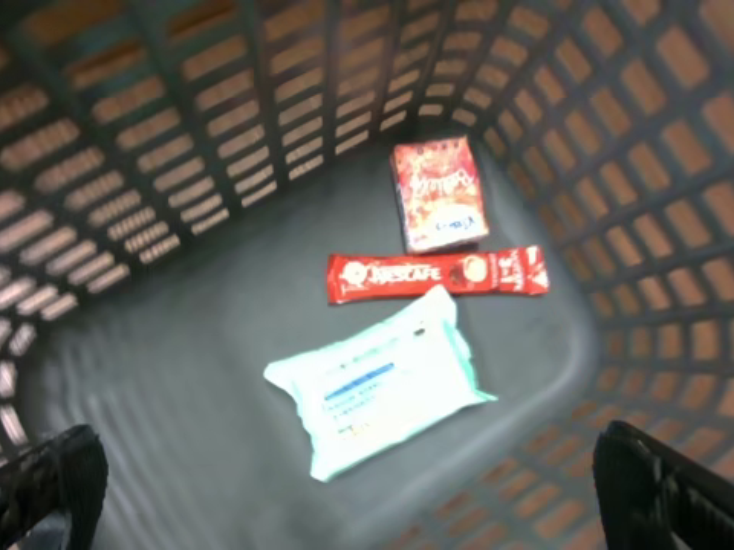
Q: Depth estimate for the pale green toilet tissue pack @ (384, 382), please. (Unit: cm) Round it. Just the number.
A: 32
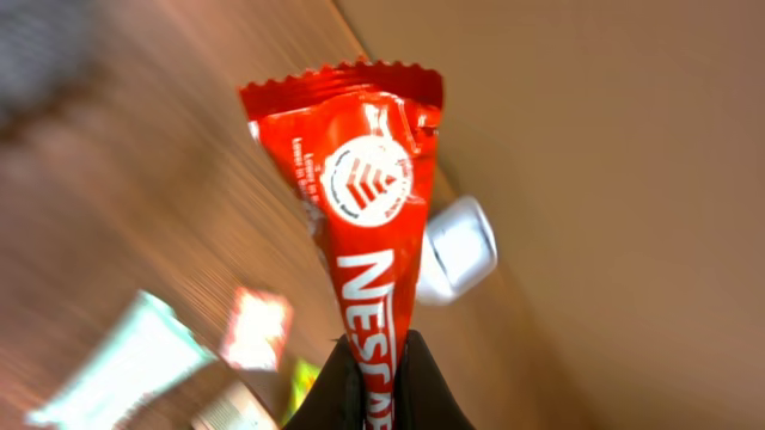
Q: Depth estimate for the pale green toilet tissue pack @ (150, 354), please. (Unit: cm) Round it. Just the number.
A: 36
